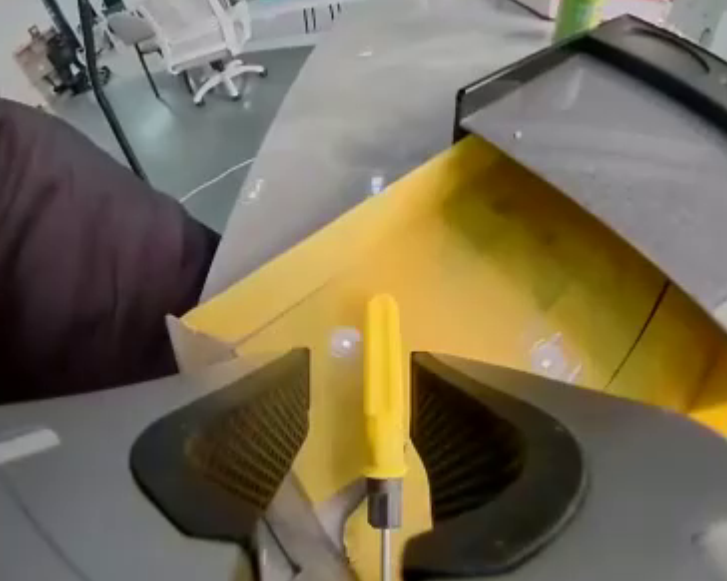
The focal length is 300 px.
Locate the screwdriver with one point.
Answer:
(384,392)

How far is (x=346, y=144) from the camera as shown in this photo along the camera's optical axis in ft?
0.762

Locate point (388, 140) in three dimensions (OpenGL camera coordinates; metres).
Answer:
(0.021, 0.122, -0.227)

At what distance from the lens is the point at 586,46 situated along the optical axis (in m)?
0.144

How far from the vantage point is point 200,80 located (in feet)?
5.529

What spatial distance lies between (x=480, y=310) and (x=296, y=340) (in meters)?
0.101

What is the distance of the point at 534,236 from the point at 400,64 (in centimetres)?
25.7

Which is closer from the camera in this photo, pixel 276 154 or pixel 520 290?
pixel 520 290

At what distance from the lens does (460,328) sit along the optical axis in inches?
6.24

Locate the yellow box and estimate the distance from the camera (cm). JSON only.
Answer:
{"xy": [514, 254], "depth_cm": 16.6}

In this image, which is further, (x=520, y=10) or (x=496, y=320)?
(x=520, y=10)

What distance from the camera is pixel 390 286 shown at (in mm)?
173

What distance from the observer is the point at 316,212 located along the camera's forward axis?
0.678 feet

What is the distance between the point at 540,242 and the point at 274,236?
172mm

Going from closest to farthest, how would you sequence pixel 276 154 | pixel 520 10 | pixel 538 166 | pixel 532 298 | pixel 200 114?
pixel 538 166 < pixel 532 298 < pixel 276 154 < pixel 520 10 < pixel 200 114

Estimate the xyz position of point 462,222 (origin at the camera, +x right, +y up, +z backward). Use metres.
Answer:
(0.061, 0.040, -0.178)

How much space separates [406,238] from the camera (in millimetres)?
181

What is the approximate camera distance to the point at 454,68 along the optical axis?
0.857ft

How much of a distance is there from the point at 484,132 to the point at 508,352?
113 mm
